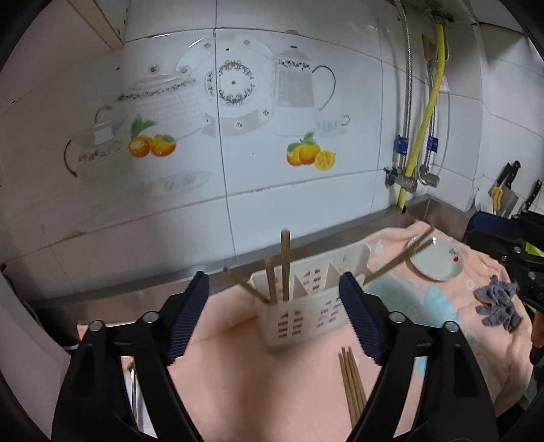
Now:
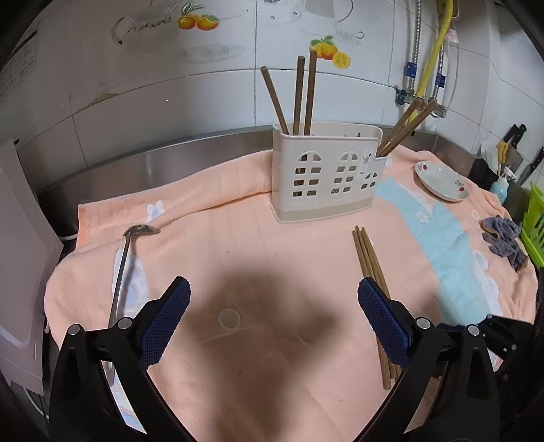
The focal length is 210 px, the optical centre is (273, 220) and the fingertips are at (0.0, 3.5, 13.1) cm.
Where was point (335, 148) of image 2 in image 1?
[316, 302]
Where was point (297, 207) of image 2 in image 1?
[283, 342]
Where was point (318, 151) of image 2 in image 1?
[298, 308]
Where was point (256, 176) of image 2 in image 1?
[242, 308]
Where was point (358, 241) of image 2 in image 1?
[343, 364]
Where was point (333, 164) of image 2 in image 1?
[316, 311]
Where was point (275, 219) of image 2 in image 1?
[264, 350]
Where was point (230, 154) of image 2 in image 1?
[214, 289]
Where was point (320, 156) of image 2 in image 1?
[301, 311]
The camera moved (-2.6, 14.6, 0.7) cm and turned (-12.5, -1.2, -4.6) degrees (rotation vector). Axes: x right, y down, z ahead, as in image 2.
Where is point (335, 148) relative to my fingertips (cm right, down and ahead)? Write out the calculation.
Same point in image 1: (316, 302)
Lens distortion: too large to triangulate
Depth ~ 25.7 cm
Right of the camera ~ 8.1 cm
Down from the camera ~ -9.5 cm
Offset = (right, down, depth) - fingertips = (8.1, -9.5, 25.7) - (0.0, 3.5, 13.1) = (8.1, -13.0, 12.6) cm
If I closed now, would that point be between the fingertips? no
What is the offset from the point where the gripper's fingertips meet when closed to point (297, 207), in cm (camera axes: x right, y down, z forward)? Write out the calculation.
Same point in image 1: (283, 342)
Lens distortion: too large to triangulate
Depth ~ 31.6 cm
Right of the camera = (x - centre x) * depth / focal length = (297 - 273) * 31.6 / 210 = 3.6 cm
Down from the camera = (y - centre y) * depth / focal length = (207 - 220) * 31.6 / 210 = -2.0 cm
Offset = (right, down, depth) - fingertips = (3.6, -2.0, 31.6) - (0.0, 3.5, 13.1) = (3.6, -5.5, 18.5) cm
If I closed now, would that point be between the fingertips? no
